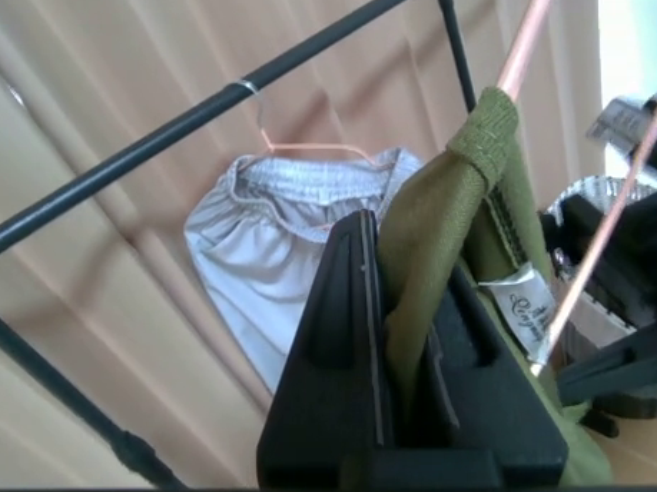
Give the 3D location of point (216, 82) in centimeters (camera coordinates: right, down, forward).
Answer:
(-17.5, -25.9, 73.9)

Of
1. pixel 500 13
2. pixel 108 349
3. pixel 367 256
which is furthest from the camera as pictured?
pixel 500 13

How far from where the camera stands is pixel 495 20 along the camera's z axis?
113.7cm

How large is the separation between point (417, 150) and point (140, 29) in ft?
2.015

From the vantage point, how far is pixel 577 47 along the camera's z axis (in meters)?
1.289

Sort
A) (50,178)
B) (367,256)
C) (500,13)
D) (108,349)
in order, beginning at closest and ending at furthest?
(367,256) < (50,178) < (108,349) < (500,13)

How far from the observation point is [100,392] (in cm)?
75.1

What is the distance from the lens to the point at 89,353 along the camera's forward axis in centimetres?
73.8

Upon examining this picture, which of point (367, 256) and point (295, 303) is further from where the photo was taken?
point (295, 303)

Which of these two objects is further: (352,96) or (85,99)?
(352,96)

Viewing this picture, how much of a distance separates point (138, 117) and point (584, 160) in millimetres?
1381

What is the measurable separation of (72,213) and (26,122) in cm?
12.3

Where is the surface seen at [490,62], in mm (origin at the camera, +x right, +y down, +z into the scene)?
(412, -469, 1161)

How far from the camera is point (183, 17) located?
26.82 inches

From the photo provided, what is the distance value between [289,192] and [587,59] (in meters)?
1.167

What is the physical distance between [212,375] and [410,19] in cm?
78.3

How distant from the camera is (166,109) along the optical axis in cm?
70.0

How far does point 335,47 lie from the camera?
851mm

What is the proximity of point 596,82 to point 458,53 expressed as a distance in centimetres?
86.8

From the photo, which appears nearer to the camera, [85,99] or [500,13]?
[85,99]

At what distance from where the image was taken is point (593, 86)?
1391mm

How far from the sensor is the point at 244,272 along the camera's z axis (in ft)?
2.478

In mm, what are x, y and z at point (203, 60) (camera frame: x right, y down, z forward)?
(-189, -284, 717)
